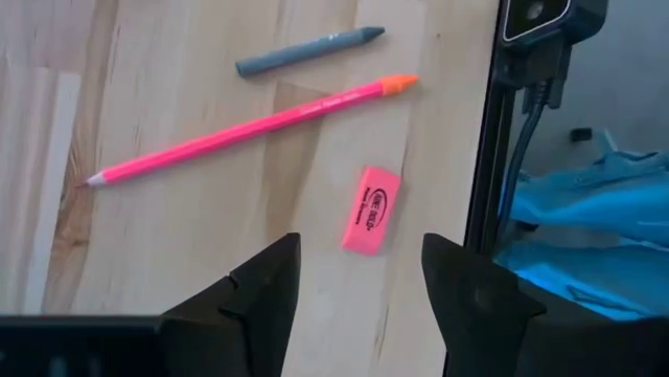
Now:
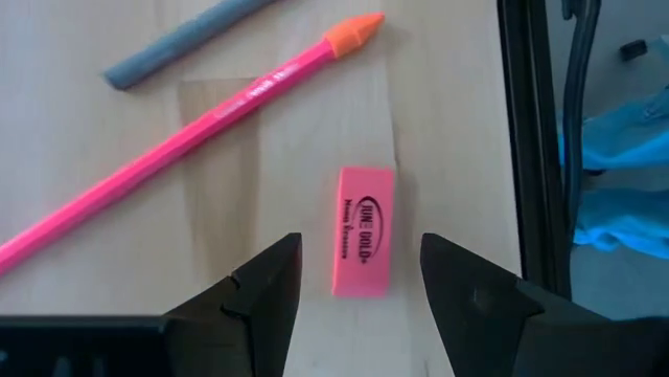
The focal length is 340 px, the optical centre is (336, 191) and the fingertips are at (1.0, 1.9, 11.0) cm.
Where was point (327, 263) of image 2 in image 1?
[345, 224]
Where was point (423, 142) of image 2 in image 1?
[421, 164]
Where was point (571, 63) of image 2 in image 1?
[519, 141]
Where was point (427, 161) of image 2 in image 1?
[420, 177]
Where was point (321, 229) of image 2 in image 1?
[346, 201]
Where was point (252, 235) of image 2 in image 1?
[299, 194]
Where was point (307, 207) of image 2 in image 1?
[340, 185]
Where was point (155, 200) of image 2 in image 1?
[243, 155]
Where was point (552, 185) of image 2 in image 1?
[492, 211]
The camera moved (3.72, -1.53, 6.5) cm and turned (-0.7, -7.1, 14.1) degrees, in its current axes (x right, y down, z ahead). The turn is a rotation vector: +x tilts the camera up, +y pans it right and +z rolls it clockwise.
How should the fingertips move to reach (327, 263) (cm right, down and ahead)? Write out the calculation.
Match in image 1: (345, 224)
Lens distortion: small
Without the rotation = (345, 224) rotated by (0.7, 7.1, -14.1) degrees = (394, 212)
Parallax in x = 394 - 327 = 67 px
Pixels from centre = 394 - 336 = 58 px
Depth = (focal length * move right - pixels from centre * move ahead) / parallax = (340 * 3.72 - 58 * 6.5) / 67 = (1264.8 - 377) / 67 = 887.8 / 67 = 13.3 cm
Right of the camera = (x - centre x) * depth / focal length = (327 - 336) * 13.3 / 340 = -0.4 cm
Down from the camera = (y - centre y) * depth / focal length = (263 - 191) * 13.3 / 340 = 2.8 cm
Offset = (right, down, depth) - fingertips = (-0.4, 2.8, 13.3) - (1.0, 1.9, 11.0) = (-1.4, 0.9, 2.3) cm
If I closed now, would that point be between the fingertips? no
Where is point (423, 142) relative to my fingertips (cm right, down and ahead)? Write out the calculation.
Match in image 1: (421, 164)
Lens distortion: small
Without the rotation = (421, 164) rotated by (0.7, 7.1, -14.1) degrees = (457, 133)
Parallax in x = 457 - 423 = 34 px
Pixels from centre = 457 - 336 = 121 px
Depth = (focal length * move right - pixels from centre * move ahead) / parallax = (340 * 3.72 - 121 * 6.5) / 34 = (1264.8 - 786.5) / 34 = 478.3 / 34 = 14.1 cm
Right of the camera = (x - centre x) * depth / focal length = (423 - 336) * 14.1 / 340 = 3.6 cm
Down from the camera = (y - centre y) * depth / focal length = (142 - 191) * 14.1 / 340 = -2.0 cm
Offset = (right, down, depth) - fingertips = (3.6, -2.0, 14.1) - (1.0, 1.9, 11.0) = (2.6, -3.9, 3.1) cm
If I closed now, would that point be between the fingertips? no
